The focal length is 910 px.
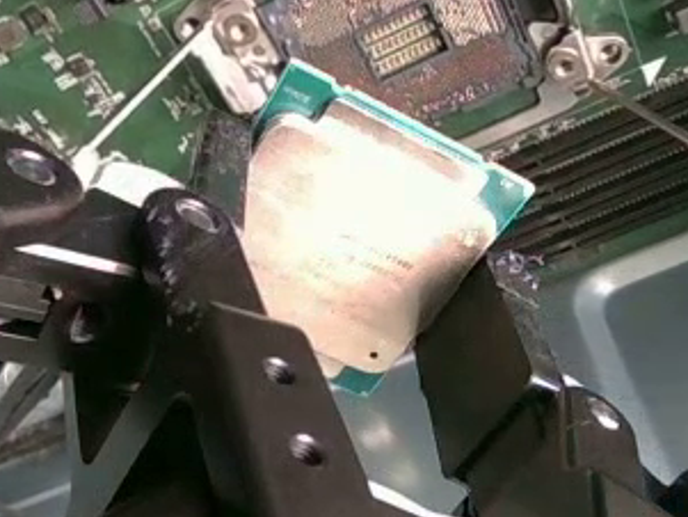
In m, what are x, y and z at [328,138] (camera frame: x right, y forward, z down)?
(-0.003, 0.143, -0.019)

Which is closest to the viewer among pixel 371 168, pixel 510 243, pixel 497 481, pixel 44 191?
pixel 44 191

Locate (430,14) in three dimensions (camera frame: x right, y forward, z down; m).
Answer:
(0.022, 0.233, -0.062)

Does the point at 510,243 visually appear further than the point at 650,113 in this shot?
Yes

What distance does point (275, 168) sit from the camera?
144mm

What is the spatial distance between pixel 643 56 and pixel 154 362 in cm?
18.5

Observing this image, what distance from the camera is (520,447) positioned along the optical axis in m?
0.123

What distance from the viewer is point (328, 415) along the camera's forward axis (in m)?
0.087

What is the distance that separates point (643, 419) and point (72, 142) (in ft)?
0.558

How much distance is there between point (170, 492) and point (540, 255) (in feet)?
0.688

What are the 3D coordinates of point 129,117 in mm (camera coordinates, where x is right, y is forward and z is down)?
(-59, 248, -39)

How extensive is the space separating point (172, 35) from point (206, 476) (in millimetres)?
175

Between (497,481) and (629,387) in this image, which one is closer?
(497,481)

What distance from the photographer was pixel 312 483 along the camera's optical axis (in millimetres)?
77

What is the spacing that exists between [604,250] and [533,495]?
0.174 m

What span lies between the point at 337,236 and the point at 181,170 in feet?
0.391

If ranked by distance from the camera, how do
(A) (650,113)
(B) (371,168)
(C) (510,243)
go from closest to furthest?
(B) (371,168)
(A) (650,113)
(C) (510,243)

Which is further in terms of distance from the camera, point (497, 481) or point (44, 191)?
point (497, 481)

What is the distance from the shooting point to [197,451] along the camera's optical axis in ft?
0.292

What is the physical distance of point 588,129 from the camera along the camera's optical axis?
0.253 meters

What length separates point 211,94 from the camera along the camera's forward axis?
0.803 ft

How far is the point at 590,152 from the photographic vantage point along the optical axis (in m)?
0.257

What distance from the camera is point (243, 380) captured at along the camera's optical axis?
85 millimetres
